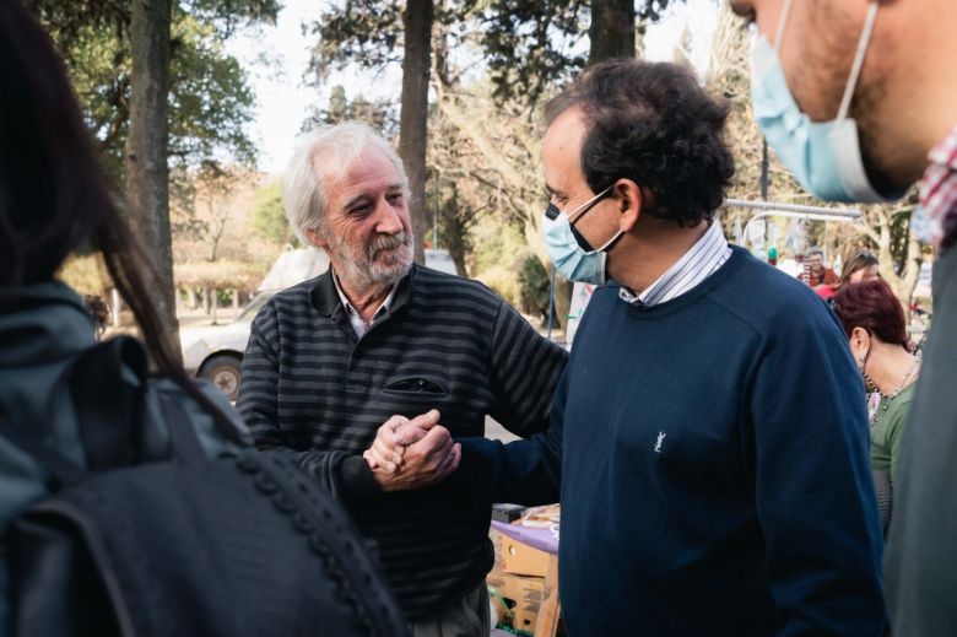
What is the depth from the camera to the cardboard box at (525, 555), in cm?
448.8
